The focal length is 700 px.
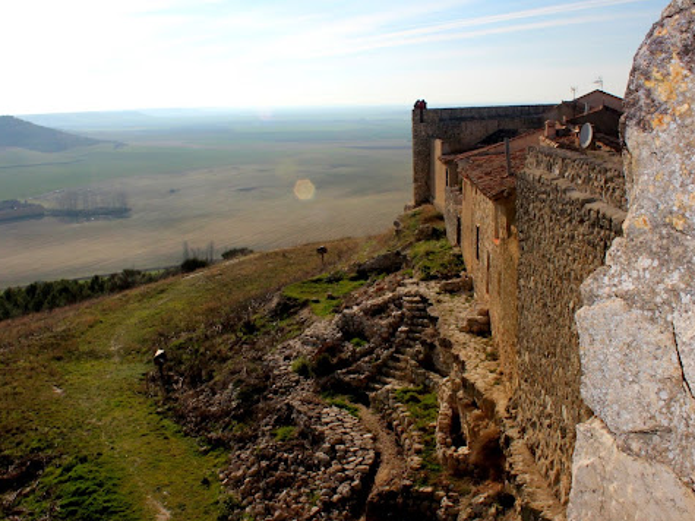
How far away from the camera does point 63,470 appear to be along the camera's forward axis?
17850 mm

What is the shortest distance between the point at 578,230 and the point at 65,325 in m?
29.9

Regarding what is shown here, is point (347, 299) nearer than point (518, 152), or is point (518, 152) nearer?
point (518, 152)

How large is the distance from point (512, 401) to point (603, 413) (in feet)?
31.6

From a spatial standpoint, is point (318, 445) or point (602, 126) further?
point (602, 126)

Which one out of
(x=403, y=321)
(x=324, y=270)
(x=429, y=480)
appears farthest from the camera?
(x=324, y=270)

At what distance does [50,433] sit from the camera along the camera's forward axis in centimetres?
1995

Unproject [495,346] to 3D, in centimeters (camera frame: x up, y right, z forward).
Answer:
(-191, 329, 1578)

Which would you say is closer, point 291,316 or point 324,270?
point 291,316

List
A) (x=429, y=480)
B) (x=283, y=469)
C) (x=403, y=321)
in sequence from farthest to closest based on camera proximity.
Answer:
1. (x=403, y=321)
2. (x=283, y=469)
3. (x=429, y=480)

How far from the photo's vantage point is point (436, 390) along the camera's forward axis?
17.2m

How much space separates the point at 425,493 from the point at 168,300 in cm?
2540

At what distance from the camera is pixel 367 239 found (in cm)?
4343

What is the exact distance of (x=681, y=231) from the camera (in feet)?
9.06

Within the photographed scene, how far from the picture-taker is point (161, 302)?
3600 centimetres

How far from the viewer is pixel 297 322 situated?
25219 millimetres

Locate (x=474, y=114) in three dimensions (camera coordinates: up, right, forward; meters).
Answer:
(7.90, 6.89, 38.42)

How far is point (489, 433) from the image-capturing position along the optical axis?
41.2 feet

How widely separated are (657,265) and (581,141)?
499 inches

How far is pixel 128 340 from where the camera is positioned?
29840 mm

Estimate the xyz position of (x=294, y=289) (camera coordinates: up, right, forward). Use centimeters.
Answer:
(-118, -218, 2895)

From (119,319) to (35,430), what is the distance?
13.7m

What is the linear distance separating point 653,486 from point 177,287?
37371 millimetres
